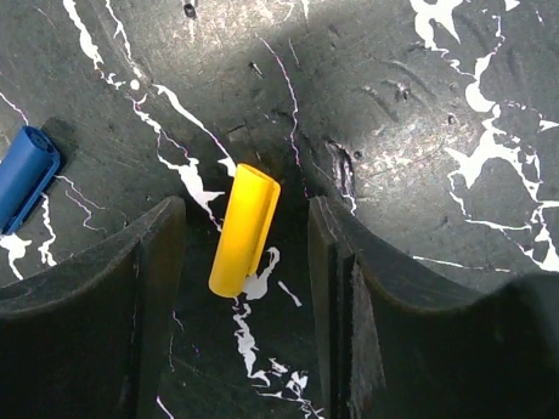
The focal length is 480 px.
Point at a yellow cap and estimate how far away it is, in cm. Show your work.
Location: (255, 191)
Edge pixels: (223, 228), (266, 238)
Span in the image = sqrt((266 - 223)^2 + (238 - 228)^2) = 44 px
Physical span ≈ 1.4 cm
Depth = focal length * physical span / span in the image = 480 * 1.4 / 44 = 15.3 cm
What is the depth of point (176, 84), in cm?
14.5
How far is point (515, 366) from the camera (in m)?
0.04
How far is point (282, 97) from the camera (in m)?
0.14
